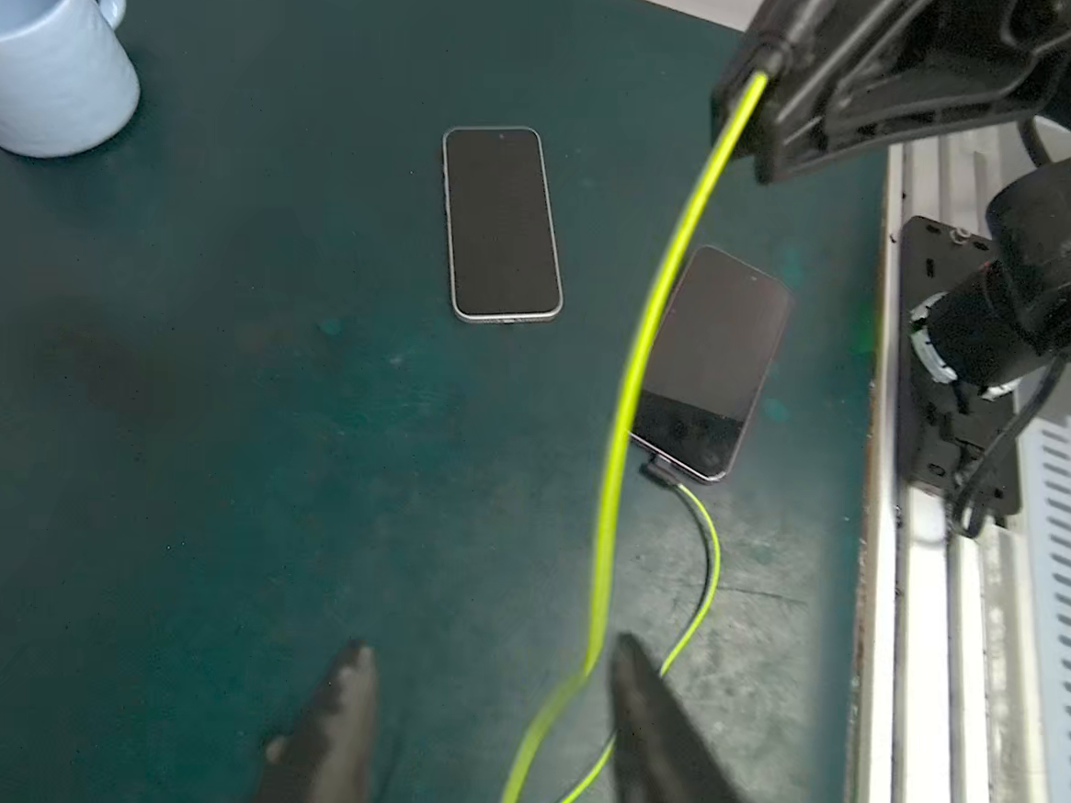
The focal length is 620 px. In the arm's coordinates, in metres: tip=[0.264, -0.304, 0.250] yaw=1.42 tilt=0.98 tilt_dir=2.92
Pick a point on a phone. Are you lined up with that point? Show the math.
Phone: pixel (495, 175)
Where the gripper would land if lowered vertically: (444, 690)
Offset right in the image ≈ 0.029 m
Offset up in the image ≈ 0.304 m
Image right, in the arm's axes = (cos(yaw), sin(yaw)) = (cos(1.42), sin(1.42)) = (0.150, 0.989)
Image up, in the arm's axes = (-sin(yaw), cos(yaw)) = (-0.989, 0.150)
Move = offset right * image right + offset up * image up = 0.029 * (0.150, 0.989) + 0.304 * (-0.989, 0.150) = (-0.296, 0.074) m
Target = tip + move = (0.264, -0.304) + (-0.296, 0.074) = (-0.032, -0.230) m
Distance to move = sqrt((-0.296)^2 + 0.074^2) = 0.305 m
Lined up (within 0.02 m)? 0.305 >= 0.02, so no
